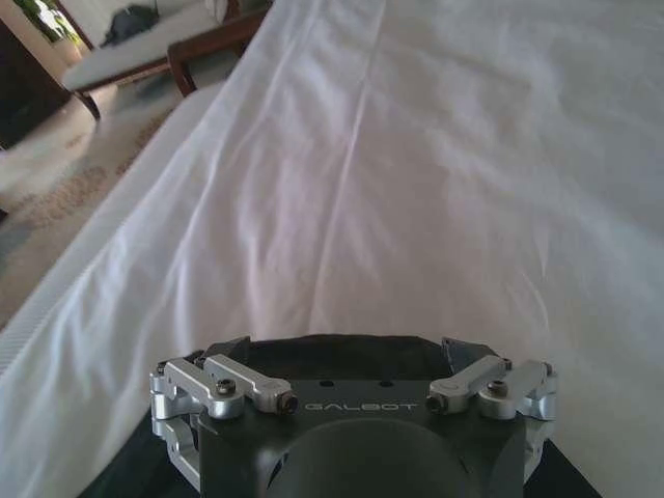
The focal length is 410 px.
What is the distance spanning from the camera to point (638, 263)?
0.892 ft

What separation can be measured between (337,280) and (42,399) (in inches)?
11.86

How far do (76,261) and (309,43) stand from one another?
0.705 metres

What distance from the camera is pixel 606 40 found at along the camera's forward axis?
0.431m

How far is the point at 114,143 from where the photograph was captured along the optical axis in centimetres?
277.7

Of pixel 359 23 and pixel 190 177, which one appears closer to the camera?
pixel 190 177

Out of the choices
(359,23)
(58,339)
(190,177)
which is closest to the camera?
(58,339)

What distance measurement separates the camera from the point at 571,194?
0.321m

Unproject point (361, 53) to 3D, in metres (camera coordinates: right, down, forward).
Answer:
(0.053, -0.307, 0.623)

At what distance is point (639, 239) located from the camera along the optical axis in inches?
11.04

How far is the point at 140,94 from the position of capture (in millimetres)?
3333

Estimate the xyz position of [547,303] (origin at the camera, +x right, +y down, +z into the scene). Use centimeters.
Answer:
(15.3, 3.6, 28.0)

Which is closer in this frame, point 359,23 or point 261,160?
point 261,160

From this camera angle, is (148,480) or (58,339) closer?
(148,480)

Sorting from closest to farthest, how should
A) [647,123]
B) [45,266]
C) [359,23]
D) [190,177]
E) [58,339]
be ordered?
[647,123] < [58,339] < [190,177] < [359,23] < [45,266]

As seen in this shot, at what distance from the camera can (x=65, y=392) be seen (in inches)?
14.81

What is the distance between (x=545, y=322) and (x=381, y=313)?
0.115 metres

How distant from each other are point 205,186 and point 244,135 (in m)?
0.118

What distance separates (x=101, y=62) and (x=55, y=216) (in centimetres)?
136.8

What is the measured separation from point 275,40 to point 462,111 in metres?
0.595

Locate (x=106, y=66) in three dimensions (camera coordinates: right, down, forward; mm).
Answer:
(-1627, -1368, 2961)

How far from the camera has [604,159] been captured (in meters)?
0.329

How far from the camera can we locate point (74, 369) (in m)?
0.394
